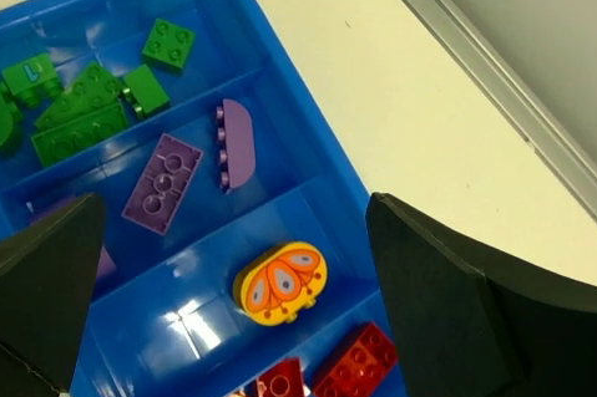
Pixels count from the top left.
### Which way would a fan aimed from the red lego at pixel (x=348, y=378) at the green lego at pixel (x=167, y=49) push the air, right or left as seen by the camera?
Left.

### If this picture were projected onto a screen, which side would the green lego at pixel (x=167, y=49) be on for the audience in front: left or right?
Left.

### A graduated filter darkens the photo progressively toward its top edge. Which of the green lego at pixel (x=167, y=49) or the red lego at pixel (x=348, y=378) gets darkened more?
The green lego.

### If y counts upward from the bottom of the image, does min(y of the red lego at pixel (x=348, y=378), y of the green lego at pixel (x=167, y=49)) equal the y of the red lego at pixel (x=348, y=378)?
Yes.

